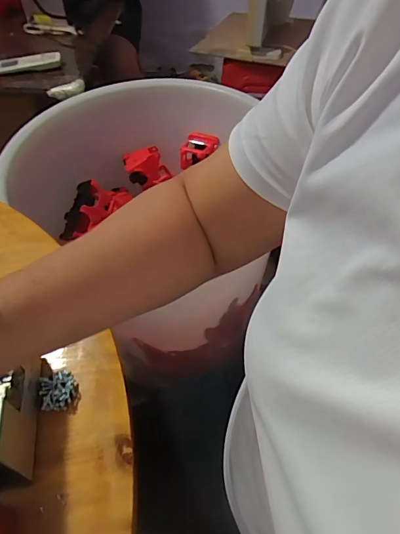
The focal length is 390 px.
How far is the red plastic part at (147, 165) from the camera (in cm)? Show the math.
Edges: (137, 149), (154, 185)
Physical size ≈ 10.2 cm
Size in pixels = √((154 - 137)² + (185 - 149)²) = 40 px
Depth = focal length × physical size / size in pixels = 390 × 10.2 / 40 = 99.4 cm
